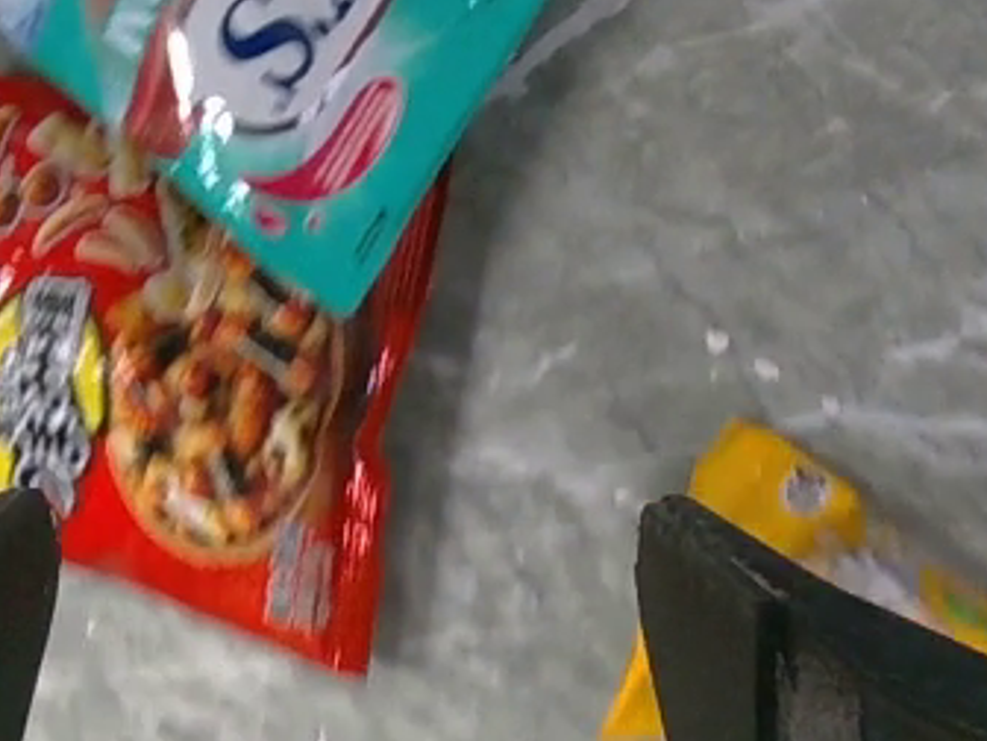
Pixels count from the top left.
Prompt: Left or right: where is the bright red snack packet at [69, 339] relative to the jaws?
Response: Left

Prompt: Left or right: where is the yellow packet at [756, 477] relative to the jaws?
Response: Right

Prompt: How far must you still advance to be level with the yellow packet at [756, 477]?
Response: 4.0 centimetres

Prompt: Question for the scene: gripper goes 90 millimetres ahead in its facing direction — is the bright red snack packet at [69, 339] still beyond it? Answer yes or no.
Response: No

